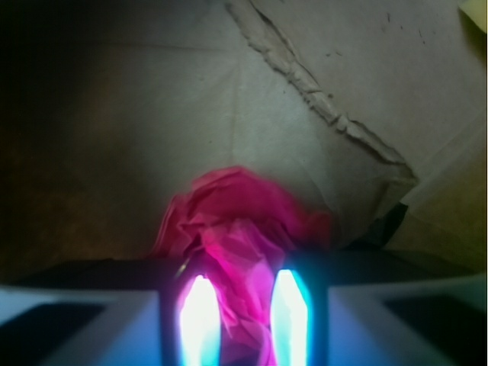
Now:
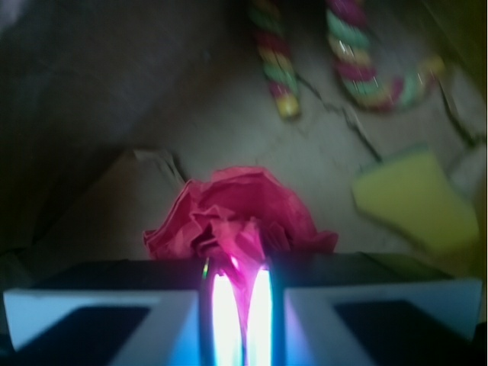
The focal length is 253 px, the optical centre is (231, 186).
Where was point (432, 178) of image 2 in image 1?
out of view
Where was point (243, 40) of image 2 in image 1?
out of view
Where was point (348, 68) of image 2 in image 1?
out of view
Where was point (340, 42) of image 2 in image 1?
out of view
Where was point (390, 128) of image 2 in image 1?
out of view
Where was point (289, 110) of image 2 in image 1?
out of view
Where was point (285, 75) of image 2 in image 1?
out of view
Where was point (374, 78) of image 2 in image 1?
out of view
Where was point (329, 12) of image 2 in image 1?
out of view
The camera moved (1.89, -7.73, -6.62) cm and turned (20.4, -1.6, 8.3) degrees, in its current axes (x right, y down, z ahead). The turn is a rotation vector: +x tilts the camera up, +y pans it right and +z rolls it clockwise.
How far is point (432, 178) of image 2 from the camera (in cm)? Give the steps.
In image 1: out of view, so can't triangulate
Estimated depth ≈ 12.1 cm
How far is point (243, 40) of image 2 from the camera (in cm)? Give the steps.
In image 1: out of view, so can't triangulate
Estimated depth ≈ 15.6 cm
